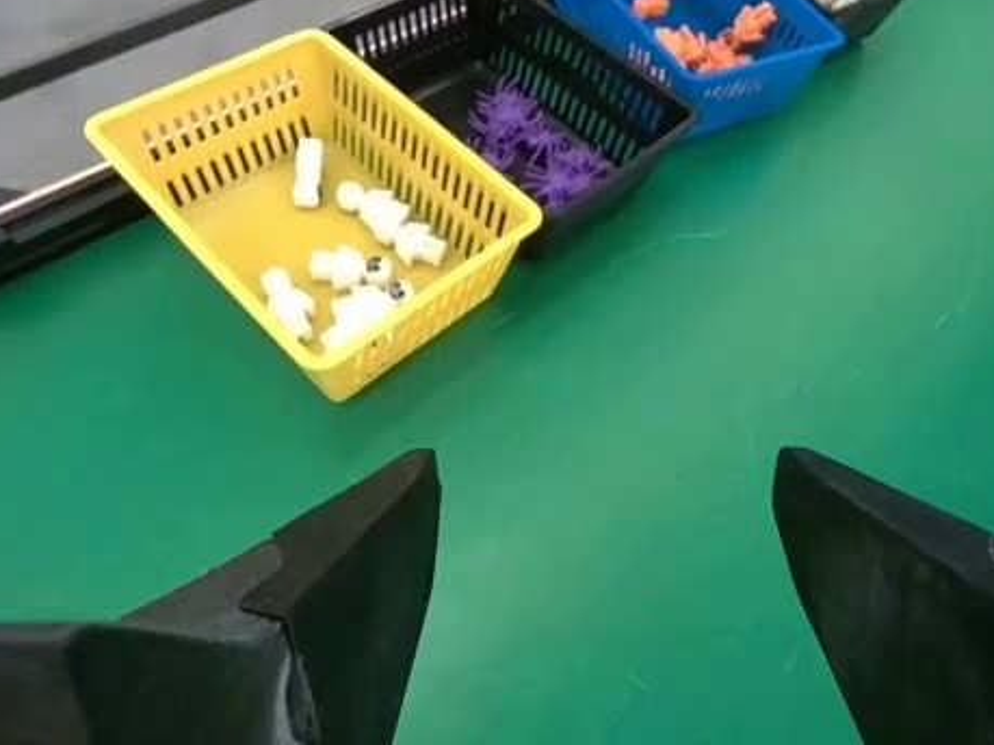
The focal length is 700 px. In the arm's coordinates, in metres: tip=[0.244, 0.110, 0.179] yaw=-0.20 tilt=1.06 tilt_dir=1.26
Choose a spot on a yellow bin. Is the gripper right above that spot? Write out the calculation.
Yellow bin: pixel (325, 204)
Where the gripper would land: (482, 727)
Gap right in the picture ~ -0.090 m
Gap up in the picture ~ 0.211 m
Picture right, in the arm's axes = (cos(yaw), sin(yaw)) = (cos(-0.20), sin(-0.20)) = (0.980, -0.199)
Picture up, in the arm's axes = (-sin(yaw), cos(yaw)) = (0.199, 0.980)
Move = gap right * picture right + gap up * picture up = -0.090 * (0.980, -0.199) + 0.211 * (0.199, 0.980) = (-0.046, 0.225) m
New position = tip + move = (0.244, 0.110) + (-0.046, 0.225) = (0.198, 0.335) m
Distance to move = sqrt((-0.046)**2 + 0.225**2) = 0.230 m
Lined up (within 0.02 m)? 0.230 >= 0.02, so no
